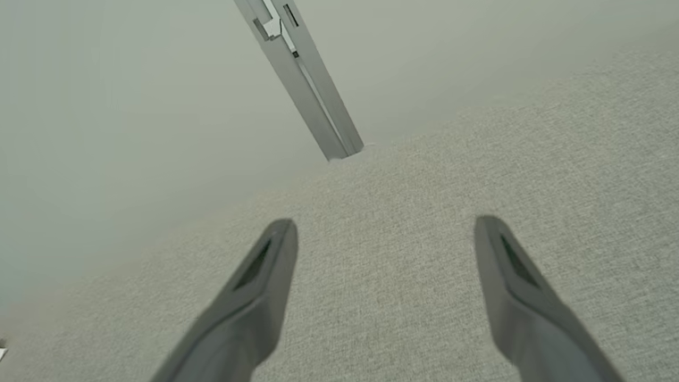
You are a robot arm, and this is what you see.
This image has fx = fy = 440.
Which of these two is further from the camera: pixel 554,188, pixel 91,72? That would be pixel 91,72.
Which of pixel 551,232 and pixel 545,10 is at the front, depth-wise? Pretty sure it's pixel 551,232.
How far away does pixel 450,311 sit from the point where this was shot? Around 239 millimetres.
